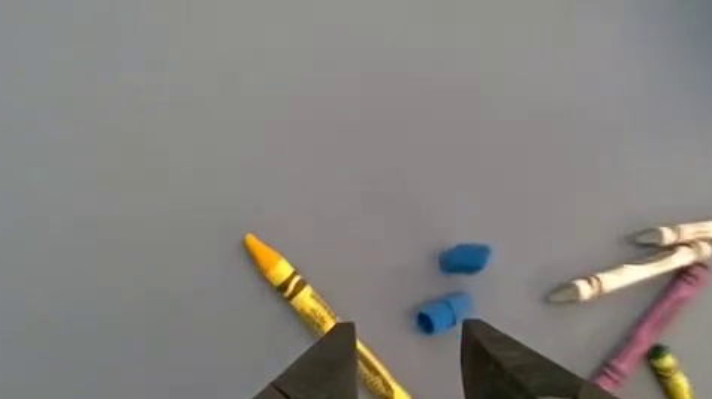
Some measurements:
### Scanning the picture right to left like Arabic text, which would you reach first, the yellow crayon located at (281, 275) or the purple crayon located at (691, 278)?
A: the yellow crayon
B: the purple crayon
B

### Suppose the purple crayon located at (691, 278) leans over sideways onto the yellow crayon located at (281, 275). Which side of the purple crayon located at (691, 278) should be propped, right or left, camera's view?
A: left
B: right
A

